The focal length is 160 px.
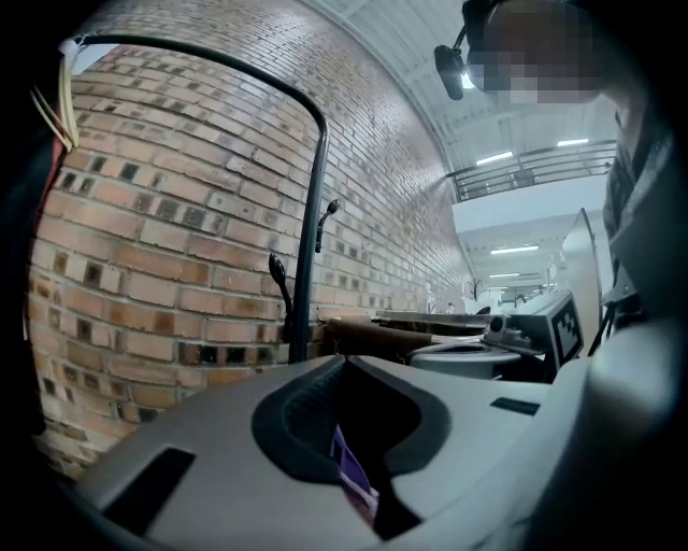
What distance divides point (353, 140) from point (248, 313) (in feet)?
3.057

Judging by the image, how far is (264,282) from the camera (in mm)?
404

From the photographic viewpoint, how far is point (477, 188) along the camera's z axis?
270.9cm

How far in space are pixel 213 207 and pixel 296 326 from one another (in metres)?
0.364

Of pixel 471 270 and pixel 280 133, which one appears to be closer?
pixel 280 133

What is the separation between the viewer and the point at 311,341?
486 mm

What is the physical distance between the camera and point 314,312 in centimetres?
50.4

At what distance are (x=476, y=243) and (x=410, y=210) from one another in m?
3.258

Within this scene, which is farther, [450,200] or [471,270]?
[471,270]

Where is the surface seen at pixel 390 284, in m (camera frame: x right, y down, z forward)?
(0.240, 0.053, 0.838)

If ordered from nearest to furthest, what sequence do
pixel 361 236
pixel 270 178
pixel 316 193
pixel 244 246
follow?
pixel 316 193, pixel 244 246, pixel 270 178, pixel 361 236

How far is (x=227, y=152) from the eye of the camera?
1.080 feet

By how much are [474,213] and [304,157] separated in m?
3.394

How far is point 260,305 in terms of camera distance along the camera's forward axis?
39.0cm

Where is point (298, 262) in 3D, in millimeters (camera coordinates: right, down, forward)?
(-69, -18, 232)

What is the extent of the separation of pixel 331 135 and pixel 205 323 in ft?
2.826

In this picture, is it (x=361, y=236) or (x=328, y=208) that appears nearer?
(x=328, y=208)

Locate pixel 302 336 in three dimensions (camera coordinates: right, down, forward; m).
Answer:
(-0.059, 0.085, 0.212)

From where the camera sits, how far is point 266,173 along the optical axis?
413 mm

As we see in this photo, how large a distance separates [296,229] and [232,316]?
302 mm

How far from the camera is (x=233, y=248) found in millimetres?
353

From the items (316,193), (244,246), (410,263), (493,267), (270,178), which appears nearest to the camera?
(316,193)

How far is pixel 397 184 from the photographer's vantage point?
3.352ft
